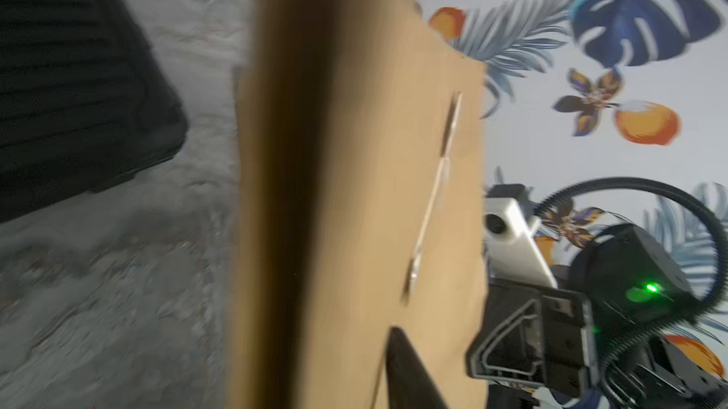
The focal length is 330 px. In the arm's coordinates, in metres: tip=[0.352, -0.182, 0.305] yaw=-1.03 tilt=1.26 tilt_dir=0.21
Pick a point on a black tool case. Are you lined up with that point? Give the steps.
Black tool case: pixel (23, 109)
Where the gripper would land if lowered straight down: (73, 400)
Error right in the image ≈ -0.112 m
Error up in the image ≈ 0.147 m
Image right, in the arm's axes = (cos(yaw), sin(yaw)) = (cos(-1.03), sin(-1.03)) = (0.515, -0.857)
Image up, in the arm's axes = (-sin(yaw), cos(yaw)) = (0.857, 0.515)
Move = error right × image right + error up × image up = -0.112 × (0.515, -0.857) + 0.147 × (0.857, 0.515) = (0.068, 0.172) m
Goal = tip + move = (0.352, -0.182) + (0.068, 0.172) = (0.420, -0.010) m
Distance to move = √(0.068² + 0.172²) = 0.185 m
Lined up (within 0.02 m)? 0.185 ≥ 0.02, so no
